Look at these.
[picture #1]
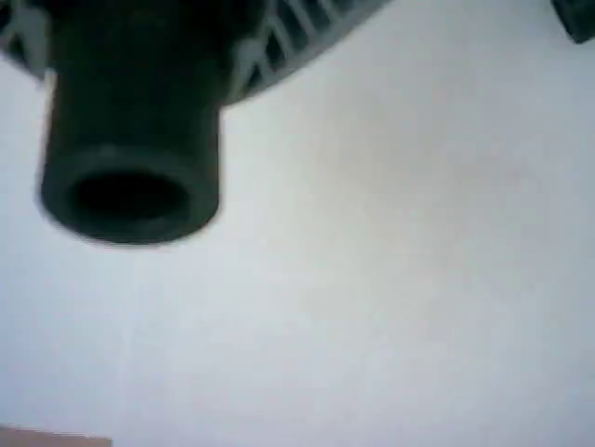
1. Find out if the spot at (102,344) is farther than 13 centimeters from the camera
Yes.
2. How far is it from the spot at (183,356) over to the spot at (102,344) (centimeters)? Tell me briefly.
Looks like 5.0 centimeters.
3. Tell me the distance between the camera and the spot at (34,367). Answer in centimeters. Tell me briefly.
Roughly 24.5 centimeters.
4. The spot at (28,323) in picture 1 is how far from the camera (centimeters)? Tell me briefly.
Its depth is about 25.7 centimeters.
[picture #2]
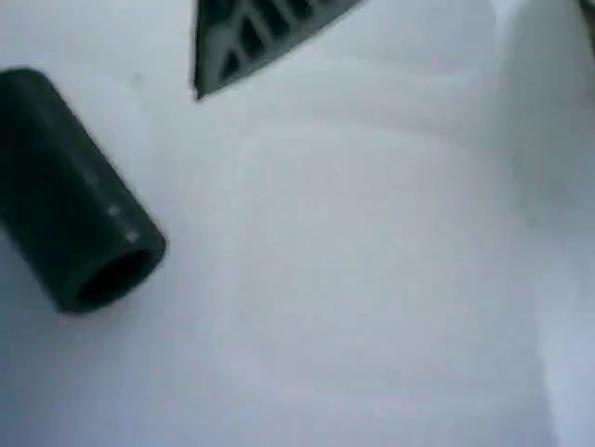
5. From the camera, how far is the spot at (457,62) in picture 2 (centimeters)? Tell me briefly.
Looks like 14.2 centimeters.
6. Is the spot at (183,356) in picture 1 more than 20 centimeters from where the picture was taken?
Yes.
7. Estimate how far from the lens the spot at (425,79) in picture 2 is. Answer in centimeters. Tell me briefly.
Looks like 14.4 centimeters.
